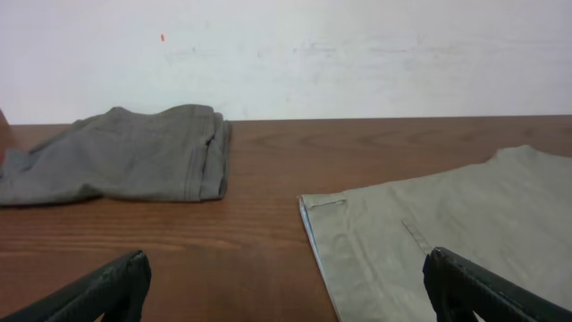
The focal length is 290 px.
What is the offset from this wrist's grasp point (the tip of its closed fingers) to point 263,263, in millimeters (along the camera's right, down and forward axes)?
(-25, 72, 205)

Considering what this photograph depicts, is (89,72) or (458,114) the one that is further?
(458,114)

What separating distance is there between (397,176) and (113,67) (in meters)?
0.549

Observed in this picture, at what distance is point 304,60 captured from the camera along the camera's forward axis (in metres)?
0.554

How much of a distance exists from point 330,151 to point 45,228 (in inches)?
16.02

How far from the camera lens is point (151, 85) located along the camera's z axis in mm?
570

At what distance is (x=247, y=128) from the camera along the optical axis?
1.911 ft

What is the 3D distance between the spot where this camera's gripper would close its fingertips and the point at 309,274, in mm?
211

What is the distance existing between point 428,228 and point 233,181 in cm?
26.6

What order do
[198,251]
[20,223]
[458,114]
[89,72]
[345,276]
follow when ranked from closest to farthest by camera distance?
[345,276]
[198,251]
[20,223]
[89,72]
[458,114]

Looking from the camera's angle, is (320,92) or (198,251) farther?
(320,92)

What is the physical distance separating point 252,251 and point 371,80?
0.422 meters

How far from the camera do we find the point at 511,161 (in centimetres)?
47.1

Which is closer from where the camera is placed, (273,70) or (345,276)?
(345,276)

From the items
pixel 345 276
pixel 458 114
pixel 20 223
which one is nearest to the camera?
pixel 345 276

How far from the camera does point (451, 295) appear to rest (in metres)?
0.081

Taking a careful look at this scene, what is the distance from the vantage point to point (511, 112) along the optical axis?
2.049 ft

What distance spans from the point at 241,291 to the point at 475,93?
1.983ft

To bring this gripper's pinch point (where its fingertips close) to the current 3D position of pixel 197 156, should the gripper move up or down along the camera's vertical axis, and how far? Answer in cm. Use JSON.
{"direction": "up", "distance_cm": 4.2}

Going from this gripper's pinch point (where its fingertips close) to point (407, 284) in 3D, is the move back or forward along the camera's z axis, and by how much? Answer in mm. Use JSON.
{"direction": "forward", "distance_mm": 183}

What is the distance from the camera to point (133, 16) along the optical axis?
0.508 meters

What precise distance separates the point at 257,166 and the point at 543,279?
1.197 feet

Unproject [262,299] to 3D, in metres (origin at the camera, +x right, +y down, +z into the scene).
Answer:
(-0.024, 0.126, 0.266)

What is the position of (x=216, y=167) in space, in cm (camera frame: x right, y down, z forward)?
(-10.1, 0.8, 41.0)

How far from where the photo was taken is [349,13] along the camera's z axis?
0.515m

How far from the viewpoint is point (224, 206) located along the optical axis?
380 mm

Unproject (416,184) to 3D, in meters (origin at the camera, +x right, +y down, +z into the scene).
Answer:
(0.185, 0.033, 0.416)
